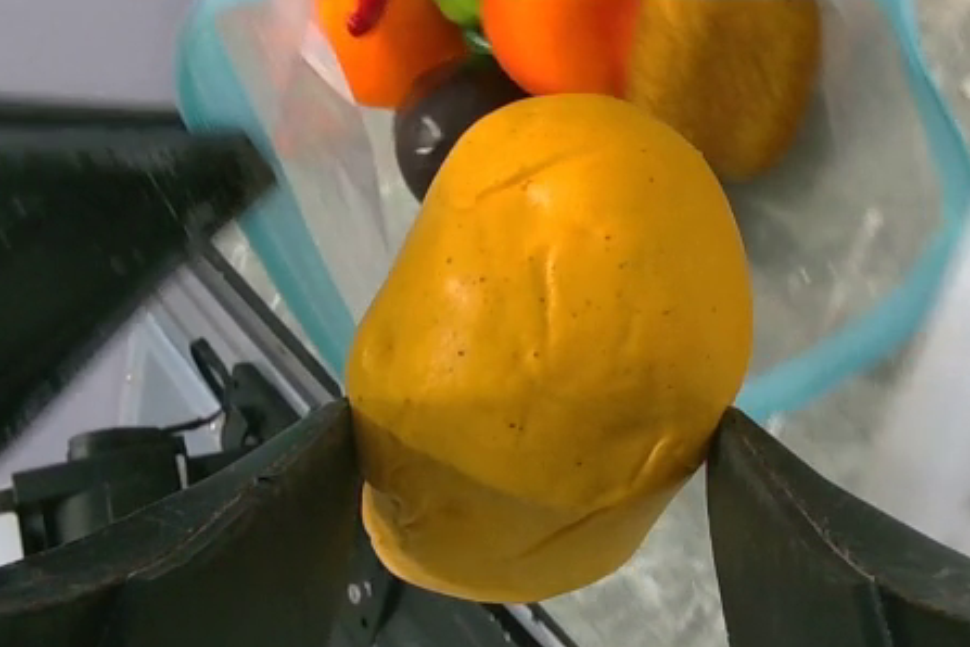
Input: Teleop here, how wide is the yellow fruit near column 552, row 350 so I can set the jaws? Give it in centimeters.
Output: 5.6 cm.
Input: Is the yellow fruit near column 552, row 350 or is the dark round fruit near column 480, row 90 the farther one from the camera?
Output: The dark round fruit.
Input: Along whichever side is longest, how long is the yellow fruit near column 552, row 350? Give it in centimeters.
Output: 8.4 cm.
